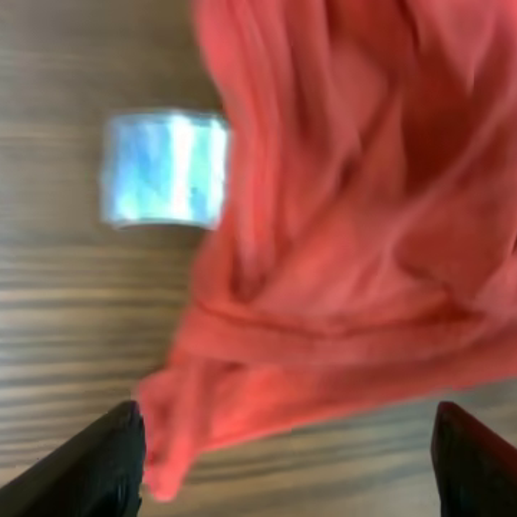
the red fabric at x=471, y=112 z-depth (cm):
15.7
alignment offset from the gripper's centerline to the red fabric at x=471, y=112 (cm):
6.1 right and 4.8 up
